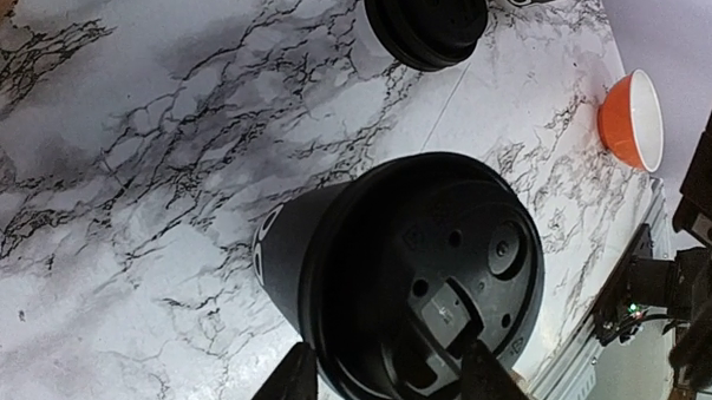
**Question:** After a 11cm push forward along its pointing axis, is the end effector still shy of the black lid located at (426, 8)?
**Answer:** yes

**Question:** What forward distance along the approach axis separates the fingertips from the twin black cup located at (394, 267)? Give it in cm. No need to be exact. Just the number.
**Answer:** 1

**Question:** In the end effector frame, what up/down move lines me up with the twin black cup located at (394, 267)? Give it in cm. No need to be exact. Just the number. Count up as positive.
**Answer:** 2

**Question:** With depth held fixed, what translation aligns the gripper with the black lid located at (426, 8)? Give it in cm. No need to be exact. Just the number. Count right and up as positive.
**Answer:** 2, 7

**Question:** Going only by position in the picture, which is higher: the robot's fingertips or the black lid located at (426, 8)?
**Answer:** the black lid located at (426, 8)

